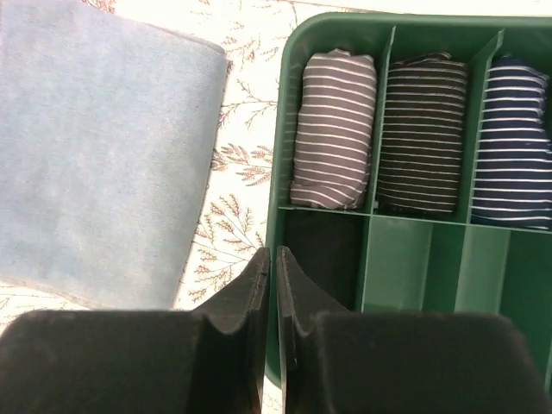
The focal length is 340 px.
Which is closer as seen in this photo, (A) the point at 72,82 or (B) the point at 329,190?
(B) the point at 329,190

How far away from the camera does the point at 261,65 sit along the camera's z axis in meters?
0.287

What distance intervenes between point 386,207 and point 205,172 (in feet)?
0.494

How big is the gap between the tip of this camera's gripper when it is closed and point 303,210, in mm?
116

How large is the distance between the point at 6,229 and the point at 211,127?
0.631ft

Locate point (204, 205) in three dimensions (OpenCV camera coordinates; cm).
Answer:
(-6.4, -0.5, 30.3)

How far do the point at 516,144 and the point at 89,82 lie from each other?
0.322 metres

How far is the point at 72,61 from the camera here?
0.281 m

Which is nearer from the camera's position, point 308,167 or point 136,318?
point 136,318

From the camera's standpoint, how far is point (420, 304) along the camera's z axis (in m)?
0.282

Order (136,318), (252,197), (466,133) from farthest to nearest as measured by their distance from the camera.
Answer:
(252,197) → (466,133) → (136,318)

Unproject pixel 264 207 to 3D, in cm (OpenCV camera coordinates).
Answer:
(-1.0, -0.3, 29.6)

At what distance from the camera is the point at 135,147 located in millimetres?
276

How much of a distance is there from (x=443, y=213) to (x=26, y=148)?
33.5 centimetres

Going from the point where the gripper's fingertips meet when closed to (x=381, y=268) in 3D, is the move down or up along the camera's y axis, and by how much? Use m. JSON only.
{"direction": "down", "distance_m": 0.029}

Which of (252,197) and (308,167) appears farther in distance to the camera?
(252,197)

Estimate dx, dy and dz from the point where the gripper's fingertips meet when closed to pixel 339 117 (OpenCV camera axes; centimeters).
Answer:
(4.3, -8.1, 7.7)

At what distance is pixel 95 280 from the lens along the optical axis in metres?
0.277

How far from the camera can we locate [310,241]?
0.264m

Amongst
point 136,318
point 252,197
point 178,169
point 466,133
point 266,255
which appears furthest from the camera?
point 252,197

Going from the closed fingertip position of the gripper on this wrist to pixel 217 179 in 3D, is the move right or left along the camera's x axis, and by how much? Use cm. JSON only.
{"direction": "left", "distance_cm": 5.0}

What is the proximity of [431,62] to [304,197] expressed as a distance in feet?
0.397

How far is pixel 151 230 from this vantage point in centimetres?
27.7

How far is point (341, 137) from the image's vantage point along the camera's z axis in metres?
0.226

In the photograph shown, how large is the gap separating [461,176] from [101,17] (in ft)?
0.995

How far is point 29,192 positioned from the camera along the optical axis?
285 mm

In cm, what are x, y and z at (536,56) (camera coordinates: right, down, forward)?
(15.7, -9.3, 20.2)
